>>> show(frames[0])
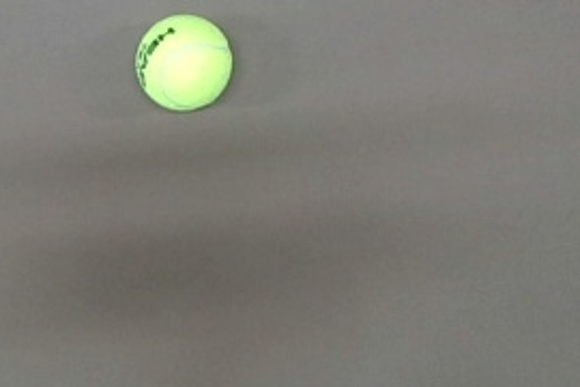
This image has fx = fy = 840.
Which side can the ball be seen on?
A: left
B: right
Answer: A
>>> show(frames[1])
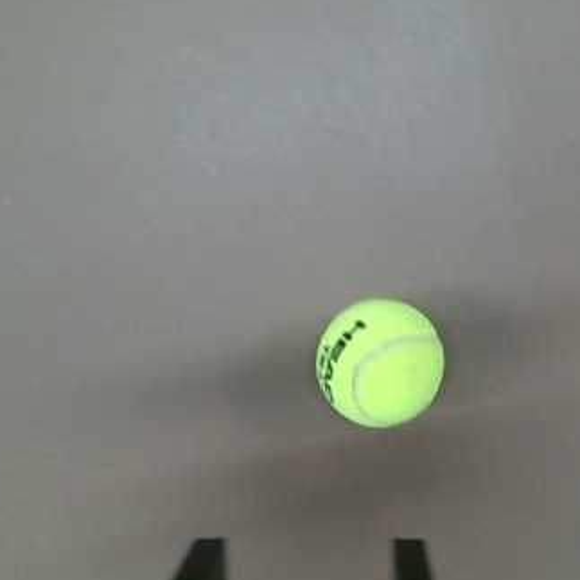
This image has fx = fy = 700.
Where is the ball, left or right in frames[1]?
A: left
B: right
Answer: B
